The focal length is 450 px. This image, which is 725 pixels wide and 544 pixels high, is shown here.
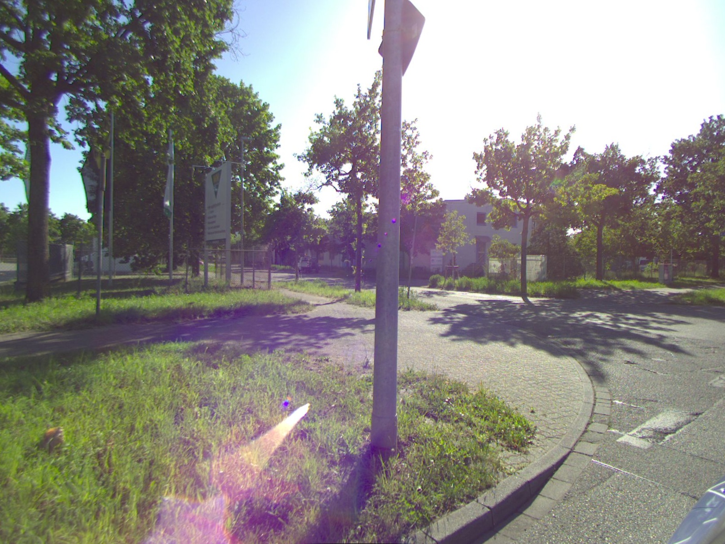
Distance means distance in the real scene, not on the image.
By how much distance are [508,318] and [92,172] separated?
16.5m

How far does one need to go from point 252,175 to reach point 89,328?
17653 millimetres

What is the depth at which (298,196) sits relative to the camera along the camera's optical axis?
73.8 ft

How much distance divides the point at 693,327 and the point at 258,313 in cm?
1014

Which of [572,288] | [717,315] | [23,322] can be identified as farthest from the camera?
[572,288]

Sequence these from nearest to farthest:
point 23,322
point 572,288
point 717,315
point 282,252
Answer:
1. point 23,322
2. point 717,315
3. point 572,288
4. point 282,252

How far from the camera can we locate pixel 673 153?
44.1 m

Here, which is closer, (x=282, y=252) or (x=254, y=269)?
(x=254, y=269)

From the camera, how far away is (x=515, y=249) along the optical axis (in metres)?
27.4

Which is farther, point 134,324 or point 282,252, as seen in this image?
point 282,252

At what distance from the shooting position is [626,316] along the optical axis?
484 inches

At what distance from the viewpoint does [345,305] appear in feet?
44.2

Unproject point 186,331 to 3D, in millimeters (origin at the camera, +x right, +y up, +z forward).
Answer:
(-3063, -984, 7806)

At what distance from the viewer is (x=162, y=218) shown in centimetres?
2061

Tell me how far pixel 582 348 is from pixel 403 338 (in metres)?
3.23

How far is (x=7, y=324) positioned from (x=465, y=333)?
8.28 metres

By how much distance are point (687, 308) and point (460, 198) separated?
28217mm

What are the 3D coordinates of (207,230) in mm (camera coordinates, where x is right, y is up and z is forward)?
(-6394, 1638, 18482)

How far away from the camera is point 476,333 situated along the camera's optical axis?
937 centimetres

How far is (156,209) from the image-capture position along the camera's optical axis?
20534 millimetres

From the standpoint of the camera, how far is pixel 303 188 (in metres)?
24.0

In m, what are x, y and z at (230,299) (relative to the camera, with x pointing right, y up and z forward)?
(-3.49, -0.70, 11.93)

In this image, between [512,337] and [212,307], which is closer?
[512,337]
